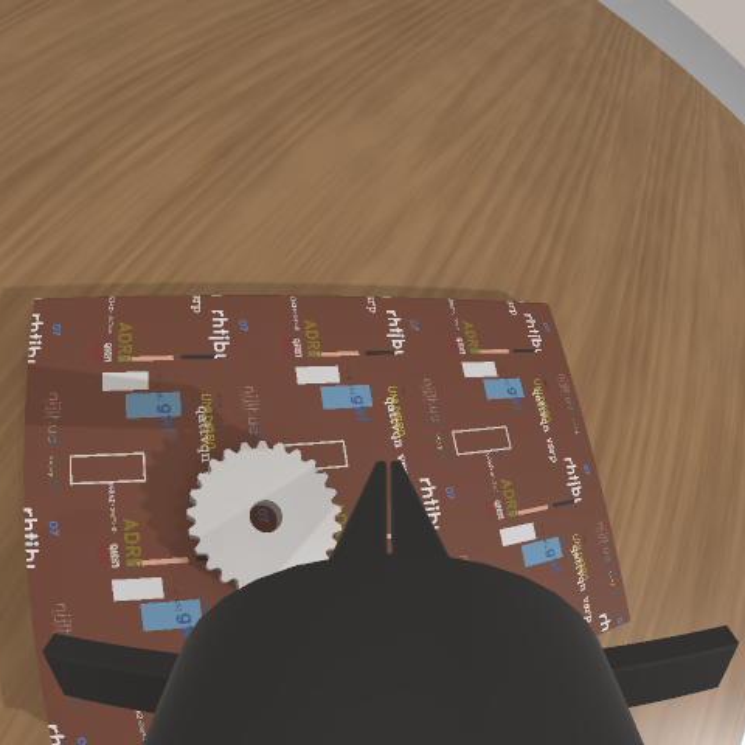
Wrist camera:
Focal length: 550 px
[request] right shift needed to reach the book? Reply YES or NO.
[reply] NO
[request] what depth is the gear at
Answer in centimetres. Round it. Write numbers in words.
[reply] Sixteen centimetres
[request] What translation, sideways and vertical only, points the jaws at the gear in centimetres? Round it. Write numbers in words.
[reply] Left: three centimetres, down: one centimetre
[request] Looking at this frame, should the TCP go left to align with the point at [115, 149]? Reply YES or NO.
[reply] YES
